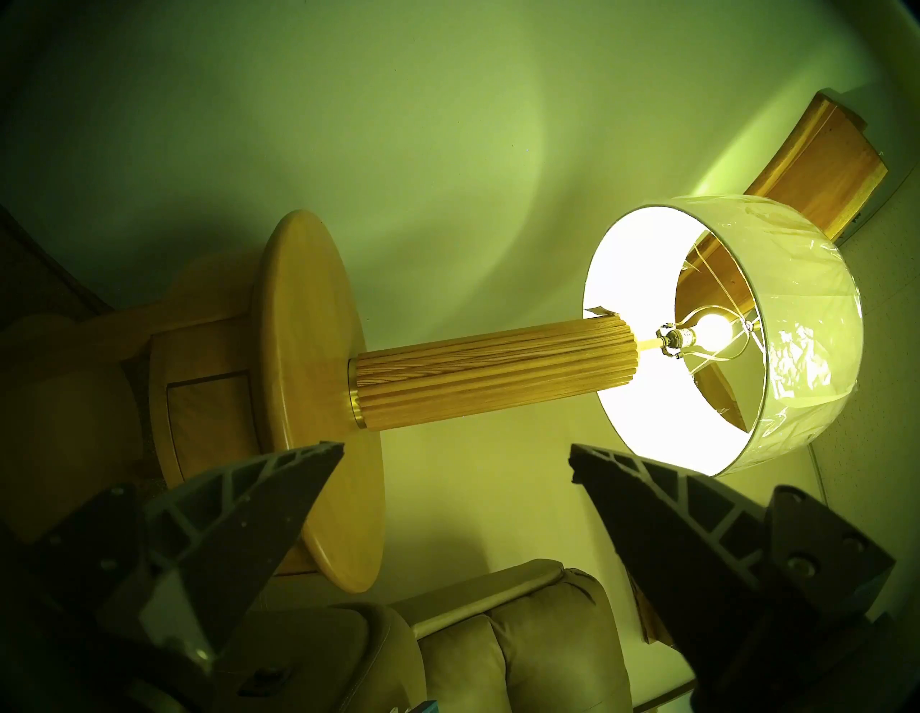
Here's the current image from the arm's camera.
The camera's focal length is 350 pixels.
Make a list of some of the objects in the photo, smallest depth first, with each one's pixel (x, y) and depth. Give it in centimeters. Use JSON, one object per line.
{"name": "table lamp", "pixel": [524, 358], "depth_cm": 49.3}
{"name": "brown leather recliner", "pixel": [535, 636], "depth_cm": 65.0}

